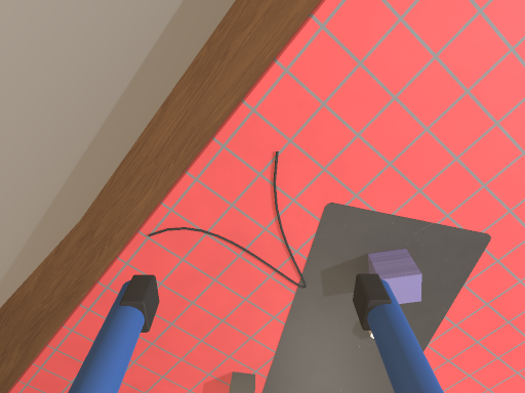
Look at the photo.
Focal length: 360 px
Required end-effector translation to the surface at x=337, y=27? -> 8.4 cm to the right, 9.0 cm up, 29.3 cm forward.
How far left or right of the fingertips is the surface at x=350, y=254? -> 12.7 cm to the right.
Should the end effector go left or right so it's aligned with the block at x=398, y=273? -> Right.
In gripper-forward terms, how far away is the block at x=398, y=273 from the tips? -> 24.4 cm.
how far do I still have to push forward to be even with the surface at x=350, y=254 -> 29.4 cm.
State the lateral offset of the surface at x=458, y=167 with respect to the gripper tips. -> 24.4 cm to the right.
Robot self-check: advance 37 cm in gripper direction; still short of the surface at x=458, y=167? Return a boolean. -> False
